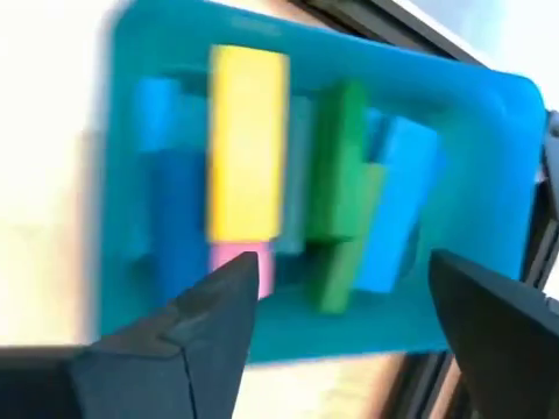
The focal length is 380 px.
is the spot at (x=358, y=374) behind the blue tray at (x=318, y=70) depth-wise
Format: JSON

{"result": true}

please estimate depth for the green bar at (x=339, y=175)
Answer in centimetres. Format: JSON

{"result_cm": 16.8}

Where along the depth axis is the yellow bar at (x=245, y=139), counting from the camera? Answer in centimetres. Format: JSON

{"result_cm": 14.5}

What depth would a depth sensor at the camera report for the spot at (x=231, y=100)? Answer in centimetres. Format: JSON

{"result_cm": 14.1}

